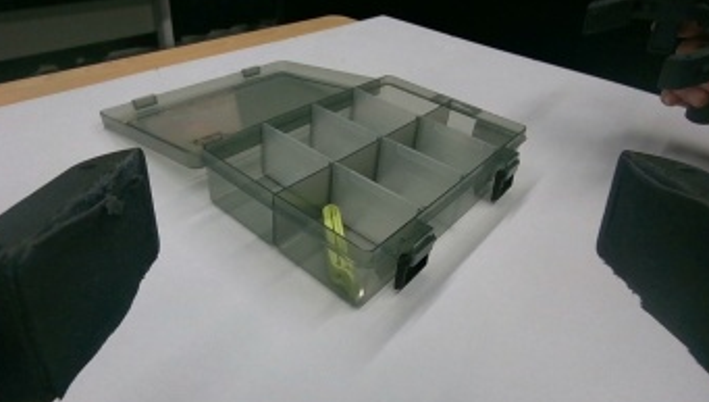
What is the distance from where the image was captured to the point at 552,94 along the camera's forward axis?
1.709 ft

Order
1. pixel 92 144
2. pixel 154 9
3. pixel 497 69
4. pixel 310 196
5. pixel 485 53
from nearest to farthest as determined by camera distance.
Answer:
pixel 310 196
pixel 92 144
pixel 497 69
pixel 485 53
pixel 154 9

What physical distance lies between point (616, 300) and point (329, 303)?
0.163 meters

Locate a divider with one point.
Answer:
(333, 232)

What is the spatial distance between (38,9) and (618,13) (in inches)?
74.94

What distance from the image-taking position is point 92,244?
0.068 metres

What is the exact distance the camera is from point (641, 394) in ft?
0.698

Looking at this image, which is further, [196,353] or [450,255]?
[450,255]

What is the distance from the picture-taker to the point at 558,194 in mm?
345

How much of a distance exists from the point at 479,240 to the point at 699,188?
0.223 metres

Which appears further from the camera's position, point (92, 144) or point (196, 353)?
point (92, 144)

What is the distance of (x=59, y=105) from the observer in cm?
37.3

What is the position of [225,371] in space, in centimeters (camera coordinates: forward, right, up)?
(19.7, -5.6, -7.4)

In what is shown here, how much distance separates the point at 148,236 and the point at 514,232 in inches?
10.29

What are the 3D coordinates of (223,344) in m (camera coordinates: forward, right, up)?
(0.208, -0.060, -0.066)

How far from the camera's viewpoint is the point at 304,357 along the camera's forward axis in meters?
0.208

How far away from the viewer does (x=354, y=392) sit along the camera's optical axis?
0.197 meters

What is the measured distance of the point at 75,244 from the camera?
64 mm
